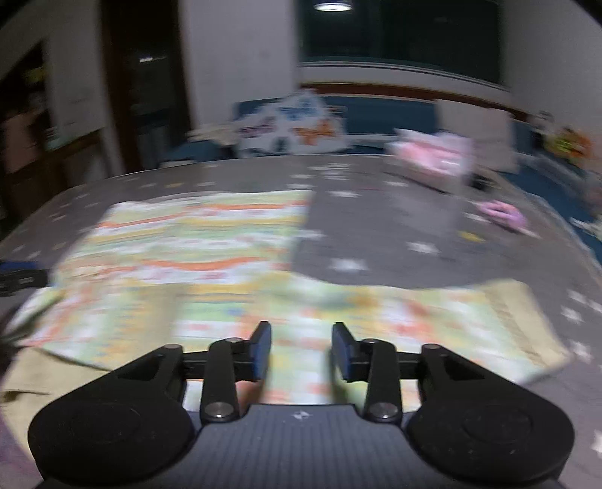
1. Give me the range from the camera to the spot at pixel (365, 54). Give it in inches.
The depth is 78 in.
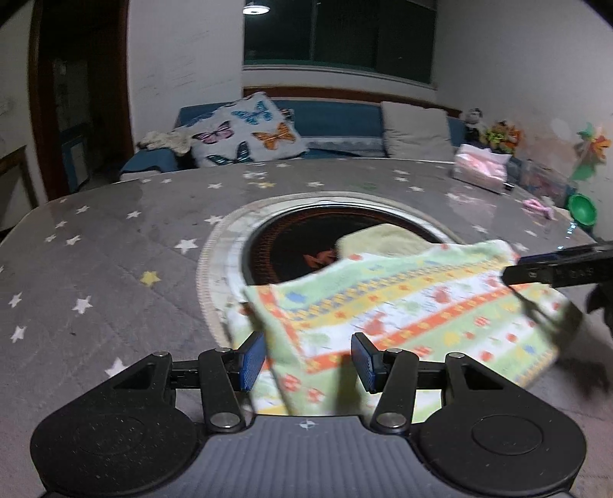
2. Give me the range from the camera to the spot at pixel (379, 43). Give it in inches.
The depth is 83 in.
